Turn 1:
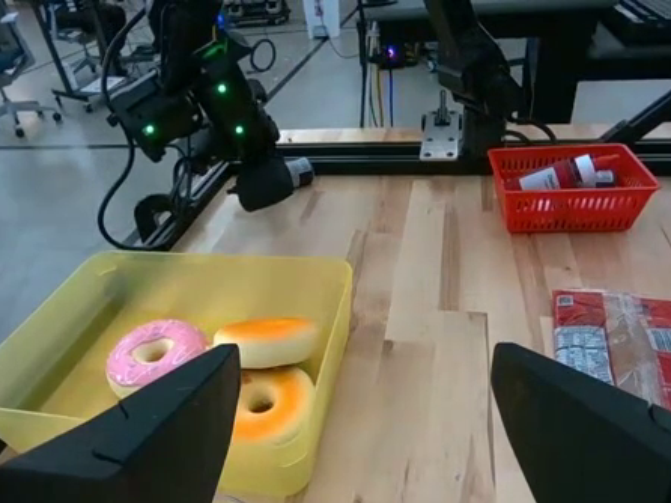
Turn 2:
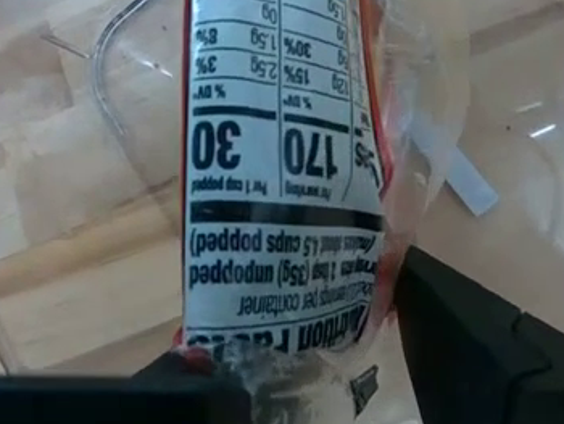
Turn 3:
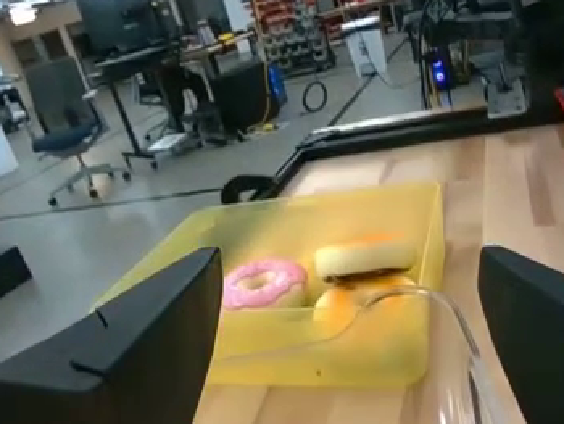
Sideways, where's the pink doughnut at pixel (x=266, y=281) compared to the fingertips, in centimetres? Left: 4.6 centimetres.
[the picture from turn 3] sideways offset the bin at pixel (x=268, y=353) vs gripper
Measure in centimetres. Left: 3.6 centimetres.
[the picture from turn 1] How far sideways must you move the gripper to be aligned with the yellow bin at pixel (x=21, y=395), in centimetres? Left: 25.0 centimetres.
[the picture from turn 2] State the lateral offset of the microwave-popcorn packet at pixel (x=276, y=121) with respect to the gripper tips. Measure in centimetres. Left: 1.4 centimetres.
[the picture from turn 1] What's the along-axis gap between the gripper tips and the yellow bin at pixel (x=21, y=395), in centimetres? About 22.8 centimetres.
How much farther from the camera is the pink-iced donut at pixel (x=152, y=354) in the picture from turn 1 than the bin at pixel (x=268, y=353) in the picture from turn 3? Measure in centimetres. 5.4 centimetres.
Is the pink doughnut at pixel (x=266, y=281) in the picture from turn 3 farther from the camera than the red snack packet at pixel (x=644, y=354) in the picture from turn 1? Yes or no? Yes.
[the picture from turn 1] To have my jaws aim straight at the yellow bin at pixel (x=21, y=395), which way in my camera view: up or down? Down.
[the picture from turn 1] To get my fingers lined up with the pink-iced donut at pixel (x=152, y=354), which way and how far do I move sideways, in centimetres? Left: 15.5 centimetres.
